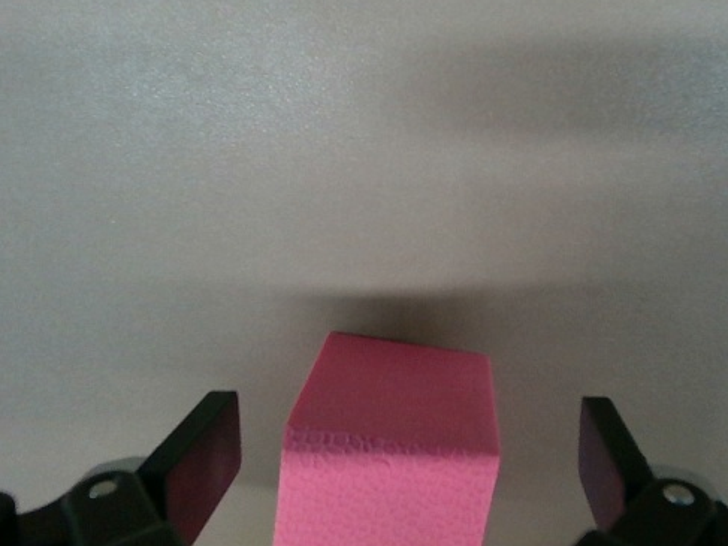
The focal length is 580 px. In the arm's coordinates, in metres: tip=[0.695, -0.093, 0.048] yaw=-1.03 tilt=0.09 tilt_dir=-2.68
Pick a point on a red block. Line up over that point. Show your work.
Red block: pixel (390, 439)
Spot straight below the gripper: (411, 423)
Error right in the picture ~ -0.005 m
Error up in the picture ~ -0.001 m
Picture right, in the arm's axes = (cos(yaw), sin(yaw)) = (cos(-1.03), sin(-1.03)) = (0.515, -0.857)
Picture up, in the arm's axes = (-sin(yaw), cos(yaw)) = (0.857, 0.515)
Move = error right * picture right + error up * picture up = -0.005 * (0.515, -0.857) + (-0.001) * (0.857, 0.515) = (-0.003, 0.004) m
Target = tip + move = (0.695, -0.093) + (-0.003, 0.004) = (0.692, -0.089) m
Distance to move = sqrt((-0.003)**2 + 0.004**2) = 0.005 m
Lined up before moving (within 0.02 m)? 0.005 < 0.02, so yes
